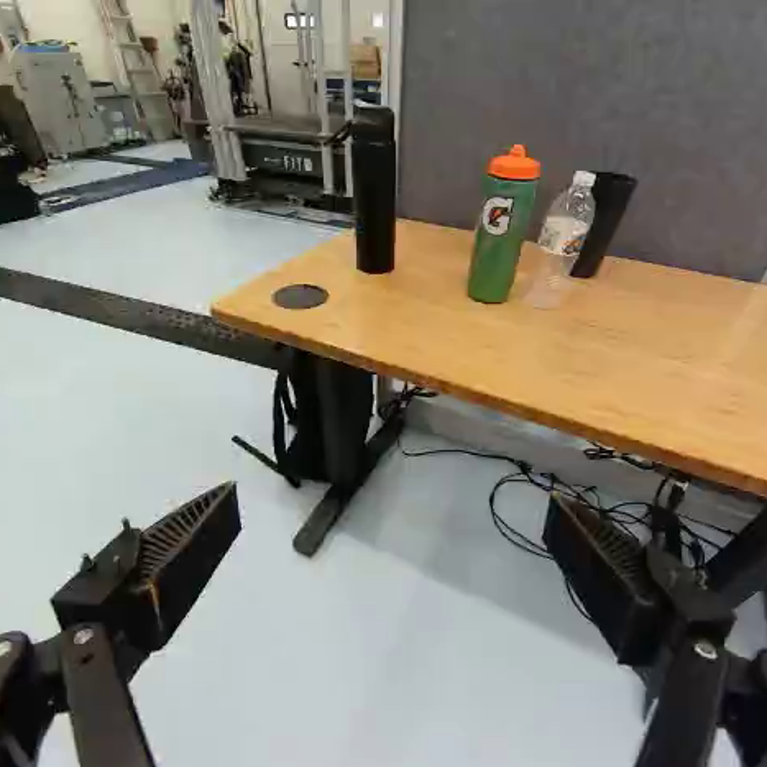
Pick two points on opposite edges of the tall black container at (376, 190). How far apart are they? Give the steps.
Physical size ~ 6.7 cm
Endpoints: (353, 190), (394, 190)
Size in the image = 394 - 353 = 41 px
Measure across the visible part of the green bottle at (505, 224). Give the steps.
Physical size ~ 7.0 cm
Endpoints: (480, 219), (526, 229)
Size in the image = sqrt((526 - 480)**2 + (229 - 219)**2) = 47 px
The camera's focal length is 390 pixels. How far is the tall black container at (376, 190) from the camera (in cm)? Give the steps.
Depth = focal length * physical size / size in the image = 390 * 6.7 / 41 = 63.7 cm
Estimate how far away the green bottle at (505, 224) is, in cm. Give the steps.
Depth = focal length * physical size / size in the image = 390 * 7.0 / 47 = 58.1 cm
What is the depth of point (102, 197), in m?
3.580
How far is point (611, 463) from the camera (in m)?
1.124
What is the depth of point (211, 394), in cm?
145.0
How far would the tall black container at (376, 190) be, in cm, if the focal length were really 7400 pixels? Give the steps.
Depth = focal length * physical size / size in the image = 7400 * 6.7 / 41 = 1209.3 cm
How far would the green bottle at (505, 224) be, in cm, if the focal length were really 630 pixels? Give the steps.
Depth = focal length * physical size / size in the image = 630 * 7.0 / 47 = 93.8 cm
